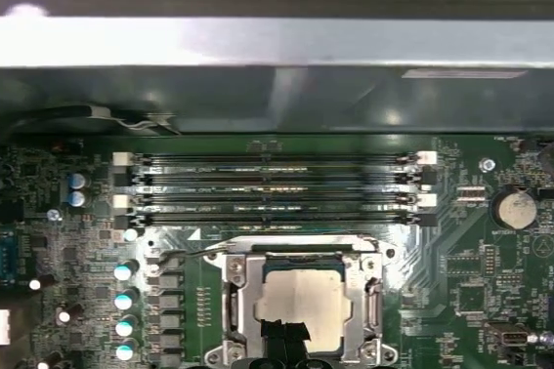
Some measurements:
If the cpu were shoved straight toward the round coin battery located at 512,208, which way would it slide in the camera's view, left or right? Right
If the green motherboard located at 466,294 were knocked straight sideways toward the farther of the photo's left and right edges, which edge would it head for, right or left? Left
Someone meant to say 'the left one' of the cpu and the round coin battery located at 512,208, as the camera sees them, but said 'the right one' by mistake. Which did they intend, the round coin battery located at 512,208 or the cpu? The cpu
